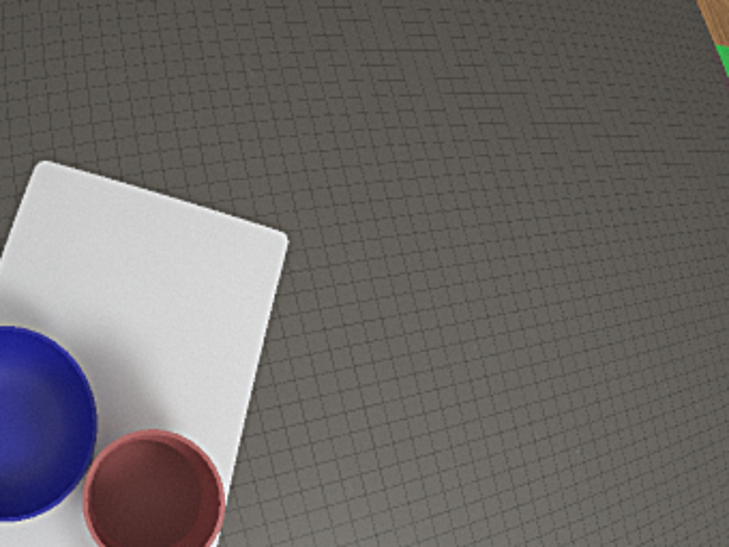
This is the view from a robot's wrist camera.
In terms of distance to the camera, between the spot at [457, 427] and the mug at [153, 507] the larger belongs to the spot at [457, 427].
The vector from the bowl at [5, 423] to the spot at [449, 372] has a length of 0.35 m.
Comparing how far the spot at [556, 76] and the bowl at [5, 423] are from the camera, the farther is the spot at [556, 76].
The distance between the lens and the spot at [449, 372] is 0.57 m.
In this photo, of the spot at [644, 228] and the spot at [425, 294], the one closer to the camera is the spot at [425, 294].
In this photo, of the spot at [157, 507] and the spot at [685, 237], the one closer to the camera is the spot at [157, 507].
